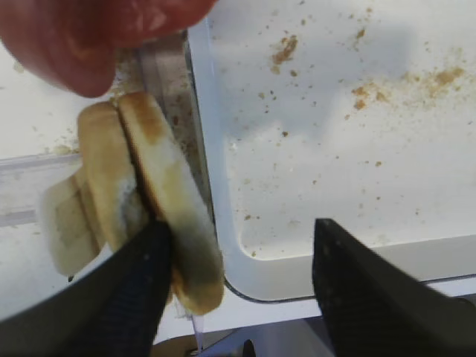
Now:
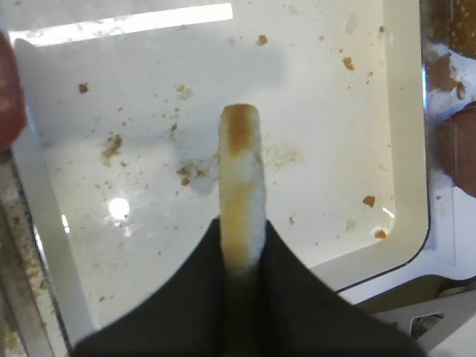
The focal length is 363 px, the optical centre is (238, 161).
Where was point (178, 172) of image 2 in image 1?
[353, 91]
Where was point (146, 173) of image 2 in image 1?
[316, 88]
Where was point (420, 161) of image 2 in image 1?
out of view
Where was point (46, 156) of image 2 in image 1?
[215, 53]
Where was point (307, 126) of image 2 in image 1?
out of view
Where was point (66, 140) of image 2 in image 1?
[238, 36]
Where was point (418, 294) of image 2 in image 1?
out of view
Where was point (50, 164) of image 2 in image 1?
[218, 63]
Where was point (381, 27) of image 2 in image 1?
out of view
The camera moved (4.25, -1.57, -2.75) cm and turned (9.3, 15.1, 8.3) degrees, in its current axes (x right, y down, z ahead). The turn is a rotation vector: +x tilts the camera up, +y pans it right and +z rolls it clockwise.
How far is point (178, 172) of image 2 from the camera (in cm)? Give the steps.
Match in image 1: (353, 91)
Lens distortion: small
Corrected for the turn = (353, 91) rotated by (-9.3, -15.1, -8.3) degrees = (246, 144)
Parallax in x = 246 - 178 = 68 px
Pixels from centre = 246 - 238 = 8 px
Depth = (focal length * move right - pixels from centre * move ahead) / parallax = (363 * 4.25 - 8 * (-2.75)) / 68 = (1542.75 - (-22)) / 68 = 1564.75 / 68 = 23.0 cm
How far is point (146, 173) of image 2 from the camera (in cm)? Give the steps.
Match in image 1: (316, 88)
Lens distortion: small
Corrected for the turn = (316, 88) rotated by (-9.3, -15.1, -8.3) degrees = (212, 146)
Parallax in x = 212 - 146 = 66 px
Pixels from centre = 212 - 238 = -26 px
Depth = (focal length * move right - pixels from centre * move ahead) / parallax = (363 * 4.25 - (-26) * (-2.75)) / 66 = (1542.75 - 71.5) / 66 = 1471.25 / 66 = 22.3 cm
